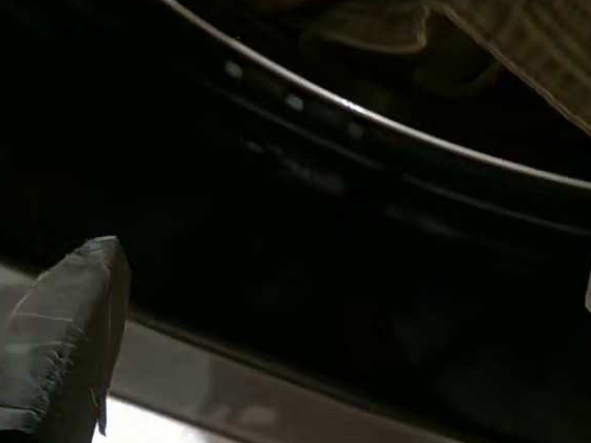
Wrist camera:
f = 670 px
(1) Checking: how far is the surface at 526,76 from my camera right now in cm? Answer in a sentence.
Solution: Its depth is about 19 cm.
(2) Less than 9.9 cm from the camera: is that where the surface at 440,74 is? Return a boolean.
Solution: false
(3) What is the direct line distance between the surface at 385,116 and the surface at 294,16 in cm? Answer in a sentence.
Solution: I'd say 6 cm.
